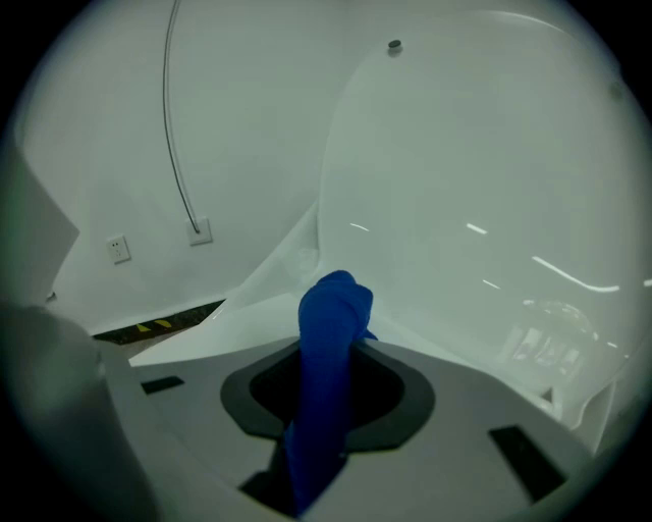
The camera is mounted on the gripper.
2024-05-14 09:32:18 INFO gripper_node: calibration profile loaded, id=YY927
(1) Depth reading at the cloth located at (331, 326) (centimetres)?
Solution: 8.1cm
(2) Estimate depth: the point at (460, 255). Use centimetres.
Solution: 9.9cm
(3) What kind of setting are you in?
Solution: I'm indoors, in a white-walled space next to a large glossy white curved structure.
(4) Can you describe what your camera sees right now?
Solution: A bright blue item, which looks like fabric, is in front of me over a dark, angular piece on a pale surface. Behind it is a large, glossy white curved shape with light reflections. To the left is a plain white wall with a socket, a hanging cable and a black and yellow strip along its base.
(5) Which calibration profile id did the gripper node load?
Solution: The gripper node loaded calibration profile YY927.
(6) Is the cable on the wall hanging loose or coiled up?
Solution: Hanging loose
